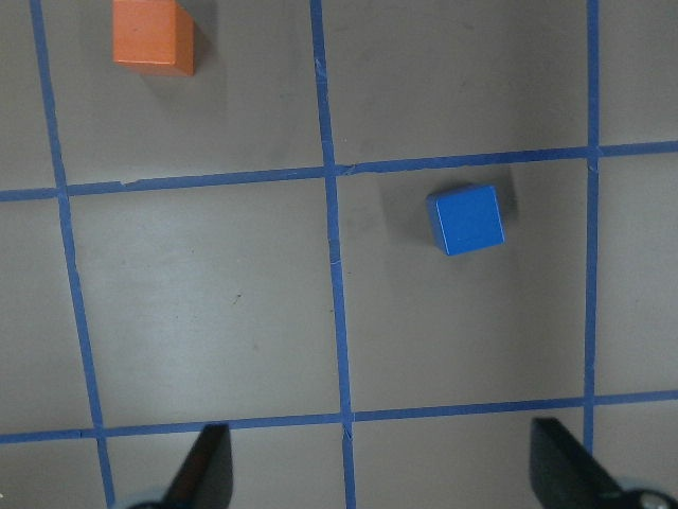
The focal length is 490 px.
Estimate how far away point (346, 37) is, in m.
0.43
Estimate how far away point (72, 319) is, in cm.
47.0
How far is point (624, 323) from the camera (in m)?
0.47
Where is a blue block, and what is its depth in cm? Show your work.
Location: (464, 216)
Opposite edges: (432, 227), (499, 212)
Size in the image = √((499 − 432)² + (227 − 212)²) = 69 px
True size ≈ 5.6 cm
Depth = focal length × true size / size in the image = 490 × 5.6 / 69 = 39.8 cm
